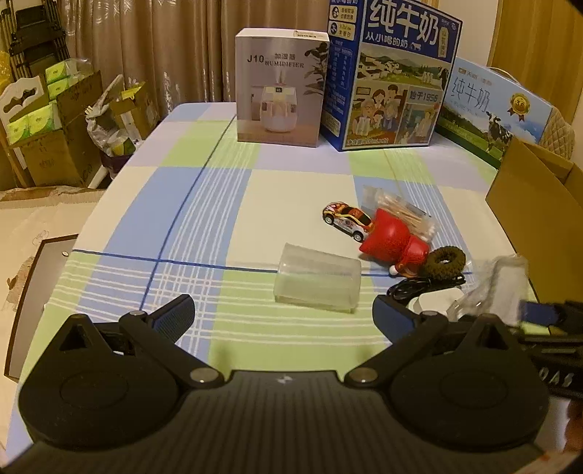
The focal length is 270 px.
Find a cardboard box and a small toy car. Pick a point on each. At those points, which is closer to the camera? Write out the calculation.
Cardboard box: pixel (391, 51), depth ≈ 32.0 cm
Small toy car: pixel (353, 221), depth ≈ 29.0 cm
Compare the depths: 29.0 < 32.0
Closer to the camera: small toy car
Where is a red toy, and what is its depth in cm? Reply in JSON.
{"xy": [389, 242], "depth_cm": 25.3}
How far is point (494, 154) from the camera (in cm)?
45.3
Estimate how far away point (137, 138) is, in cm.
84.6
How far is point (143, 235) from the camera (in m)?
0.282
